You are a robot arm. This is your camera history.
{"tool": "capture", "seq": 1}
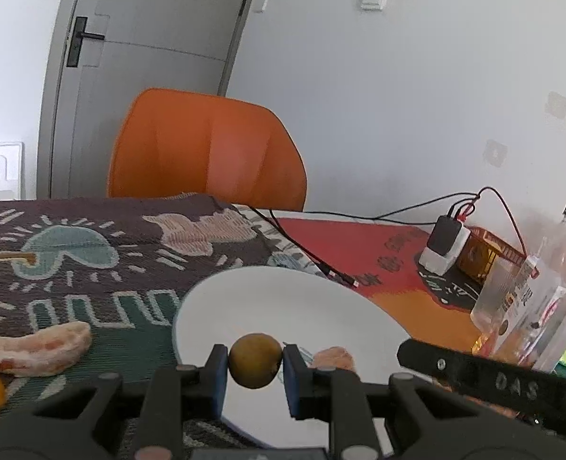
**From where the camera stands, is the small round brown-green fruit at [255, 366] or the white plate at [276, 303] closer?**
the small round brown-green fruit

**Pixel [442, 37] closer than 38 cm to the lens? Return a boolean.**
false

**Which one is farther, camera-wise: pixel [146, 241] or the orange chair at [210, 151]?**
the orange chair at [210, 151]

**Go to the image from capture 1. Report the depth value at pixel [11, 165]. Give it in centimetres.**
119.9 cm

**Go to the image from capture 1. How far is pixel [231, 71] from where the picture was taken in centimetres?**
164.0 cm

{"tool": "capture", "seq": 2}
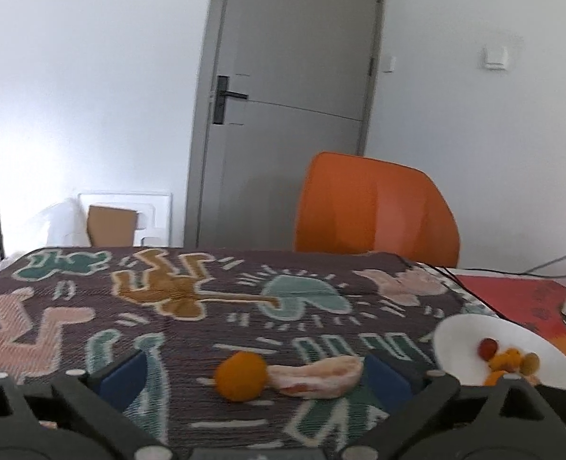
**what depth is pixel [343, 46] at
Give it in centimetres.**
161.8 cm

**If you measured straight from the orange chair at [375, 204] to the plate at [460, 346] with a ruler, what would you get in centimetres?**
58.2 cm

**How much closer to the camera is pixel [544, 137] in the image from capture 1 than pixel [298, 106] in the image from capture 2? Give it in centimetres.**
106.5 cm

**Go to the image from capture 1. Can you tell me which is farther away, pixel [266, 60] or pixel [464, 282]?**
pixel [266, 60]

